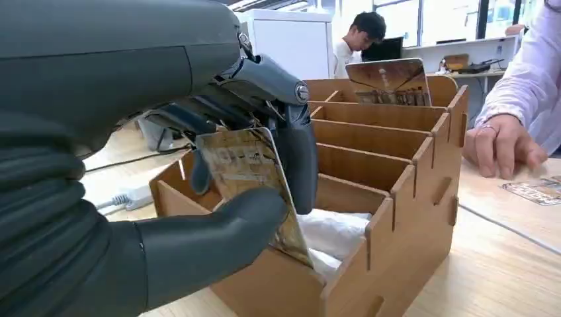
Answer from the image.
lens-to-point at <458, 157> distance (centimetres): 19.8
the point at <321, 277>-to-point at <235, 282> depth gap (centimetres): 5.5
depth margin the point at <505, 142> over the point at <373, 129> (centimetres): 16.2
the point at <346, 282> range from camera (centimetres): 12.0
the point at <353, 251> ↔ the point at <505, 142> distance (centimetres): 34.1
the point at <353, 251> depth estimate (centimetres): 12.2
